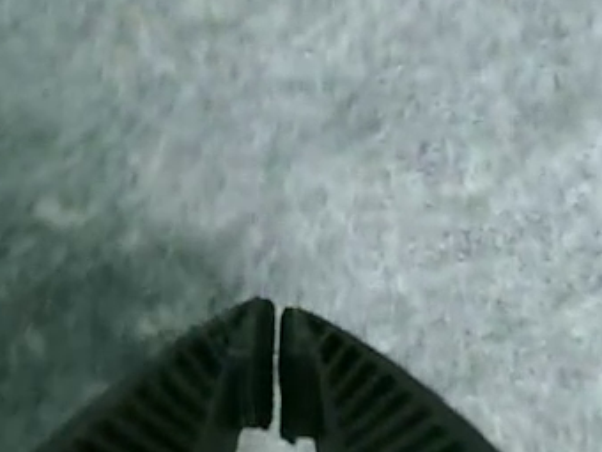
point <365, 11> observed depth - 16 cm
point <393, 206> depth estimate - 15 cm
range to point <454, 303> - 15 cm
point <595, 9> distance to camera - 15 cm
